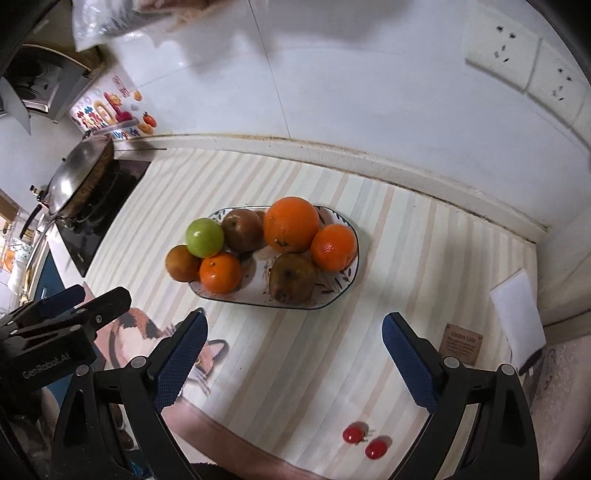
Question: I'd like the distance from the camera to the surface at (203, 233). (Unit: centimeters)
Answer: Its depth is about 27.5cm.

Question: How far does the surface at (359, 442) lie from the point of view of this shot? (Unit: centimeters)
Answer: Maybe 20.8cm.

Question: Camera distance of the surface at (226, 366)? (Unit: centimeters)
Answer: Somewhere near 29.5cm.

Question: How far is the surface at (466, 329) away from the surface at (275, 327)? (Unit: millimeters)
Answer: Approximately 284mm.

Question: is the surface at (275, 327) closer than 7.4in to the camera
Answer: No

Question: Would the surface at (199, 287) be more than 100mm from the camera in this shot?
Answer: Yes

